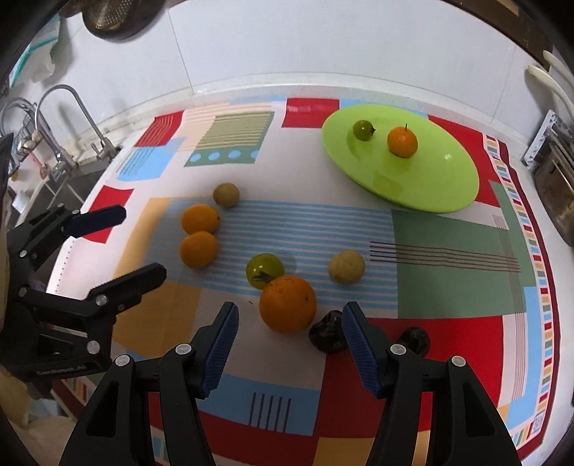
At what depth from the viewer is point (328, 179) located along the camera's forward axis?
228mm

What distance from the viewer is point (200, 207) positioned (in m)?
0.189

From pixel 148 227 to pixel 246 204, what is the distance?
0.123 meters

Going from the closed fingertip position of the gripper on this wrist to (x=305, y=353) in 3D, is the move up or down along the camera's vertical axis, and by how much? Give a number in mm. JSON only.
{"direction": "down", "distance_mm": 42}

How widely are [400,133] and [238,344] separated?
276 mm

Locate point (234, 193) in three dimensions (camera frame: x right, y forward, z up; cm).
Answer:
(-5.4, 20.7, 5.2)

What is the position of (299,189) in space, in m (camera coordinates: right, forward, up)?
(0.010, 0.224, 0.059)

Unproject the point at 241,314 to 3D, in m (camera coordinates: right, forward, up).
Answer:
(-0.038, 0.167, -0.054)

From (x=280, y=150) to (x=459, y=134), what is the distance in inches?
11.97

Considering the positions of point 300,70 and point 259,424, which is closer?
point 259,424

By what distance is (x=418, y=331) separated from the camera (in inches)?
5.07

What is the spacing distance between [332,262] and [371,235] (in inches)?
2.15

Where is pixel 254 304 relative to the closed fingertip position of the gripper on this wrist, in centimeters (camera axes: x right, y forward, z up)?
(-2.9, 4.1, -1.0)

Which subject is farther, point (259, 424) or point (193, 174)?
point (193, 174)

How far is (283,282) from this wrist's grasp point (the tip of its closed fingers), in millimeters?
19

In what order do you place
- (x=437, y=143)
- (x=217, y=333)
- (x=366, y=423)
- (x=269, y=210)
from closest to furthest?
(x=217, y=333), (x=366, y=423), (x=269, y=210), (x=437, y=143)

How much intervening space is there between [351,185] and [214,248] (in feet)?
0.494

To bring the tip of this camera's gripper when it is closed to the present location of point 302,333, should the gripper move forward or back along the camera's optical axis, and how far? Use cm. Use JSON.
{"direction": "forward", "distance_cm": 2.7}

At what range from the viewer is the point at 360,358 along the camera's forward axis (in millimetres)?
83

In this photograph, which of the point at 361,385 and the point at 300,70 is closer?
the point at 361,385

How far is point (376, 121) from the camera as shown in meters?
0.266

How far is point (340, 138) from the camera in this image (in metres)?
0.243

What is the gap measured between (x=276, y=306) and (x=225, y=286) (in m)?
0.063

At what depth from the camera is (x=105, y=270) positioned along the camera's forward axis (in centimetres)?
19.7

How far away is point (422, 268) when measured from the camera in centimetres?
17.2

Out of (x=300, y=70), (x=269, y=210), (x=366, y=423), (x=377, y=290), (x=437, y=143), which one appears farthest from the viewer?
(x=300, y=70)

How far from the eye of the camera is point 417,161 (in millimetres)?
230
